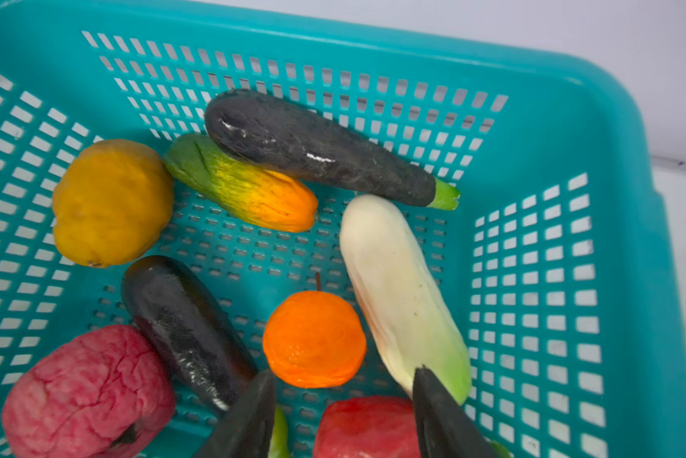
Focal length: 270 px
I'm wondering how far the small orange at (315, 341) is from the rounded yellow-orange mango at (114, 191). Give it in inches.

6.0 inches

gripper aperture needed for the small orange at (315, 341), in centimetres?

5.8 centimetres

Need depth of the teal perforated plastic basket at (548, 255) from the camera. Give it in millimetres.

140 millimetres

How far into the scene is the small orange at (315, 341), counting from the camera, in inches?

5.7 inches

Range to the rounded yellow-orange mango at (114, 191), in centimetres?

16.8 centimetres

